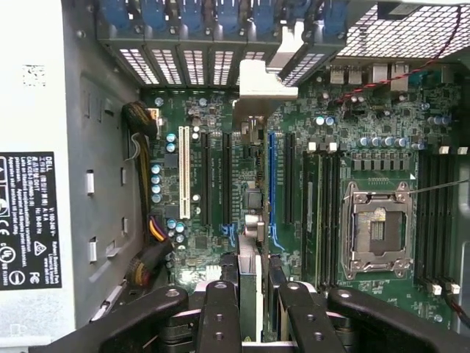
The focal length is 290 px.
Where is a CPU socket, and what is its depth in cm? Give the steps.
Position in the image: (376, 217)
Opposite edges: (375, 191), (377, 271)
Span in the image = sqrt((377 - 375)**2 + (271 - 191)**2) = 80 px
Real span ~ 8.4 cm
Depth = focal length * real span / span in the image = 290 * 8.4 / 80 = 30.4 cm
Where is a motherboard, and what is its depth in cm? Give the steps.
Position in the image: (348, 159)
Opposite edges: (152, 193), (452, 202)
Span in the image = sqrt((452 - 152)**2 + (202 - 193)**2) = 300 px
Real span ~ 31.2 cm
Depth = focal length * real span / span in the image = 290 * 31.2 / 300 = 30.2 cm
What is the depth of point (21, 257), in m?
0.133
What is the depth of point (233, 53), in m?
0.190
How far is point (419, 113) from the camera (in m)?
0.298
